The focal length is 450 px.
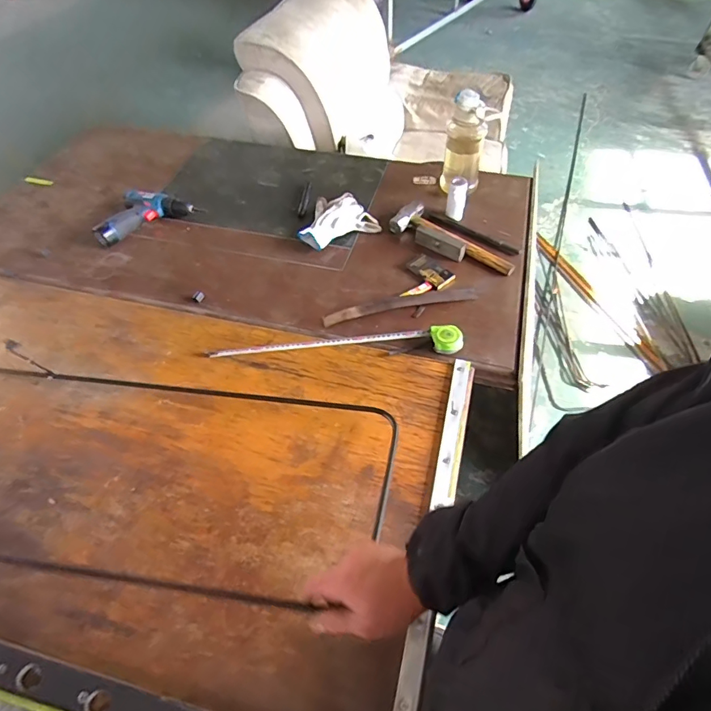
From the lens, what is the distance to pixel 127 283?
1030 millimetres

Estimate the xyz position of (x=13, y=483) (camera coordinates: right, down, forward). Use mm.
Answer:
(-548, 204, 765)

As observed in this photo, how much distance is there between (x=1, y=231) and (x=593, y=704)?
1435mm

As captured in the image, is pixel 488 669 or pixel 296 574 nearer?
pixel 488 669

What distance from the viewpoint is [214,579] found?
26.34 inches

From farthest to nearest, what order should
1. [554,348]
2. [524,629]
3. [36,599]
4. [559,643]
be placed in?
1. [554,348]
2. [36,599]
3. [524,629]
4. [559,643]

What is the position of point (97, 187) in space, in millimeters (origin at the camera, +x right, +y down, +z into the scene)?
(-700, -460, 1272)

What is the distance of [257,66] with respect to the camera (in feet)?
4.748

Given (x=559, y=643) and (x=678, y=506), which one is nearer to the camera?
(x=678, y=506)

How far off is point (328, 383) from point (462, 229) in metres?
0.520

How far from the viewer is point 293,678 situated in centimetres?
59.8

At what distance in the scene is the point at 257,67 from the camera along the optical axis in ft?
4.737

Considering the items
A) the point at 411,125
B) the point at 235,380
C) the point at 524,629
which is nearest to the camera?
the point at 524,629

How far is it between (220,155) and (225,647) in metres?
1.199

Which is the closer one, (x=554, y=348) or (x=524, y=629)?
(x=524, y=629)

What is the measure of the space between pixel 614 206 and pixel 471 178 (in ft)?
5.286

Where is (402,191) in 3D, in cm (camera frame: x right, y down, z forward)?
(12.9, -44.5, 121.8)

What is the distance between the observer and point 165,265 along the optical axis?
3.451 feet

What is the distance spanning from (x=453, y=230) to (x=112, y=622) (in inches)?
37.95

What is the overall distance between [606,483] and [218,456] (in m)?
0.647

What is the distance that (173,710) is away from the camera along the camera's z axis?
1.892ft

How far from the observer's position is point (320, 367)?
2.851 feet

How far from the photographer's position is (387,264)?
101.6 centimetres
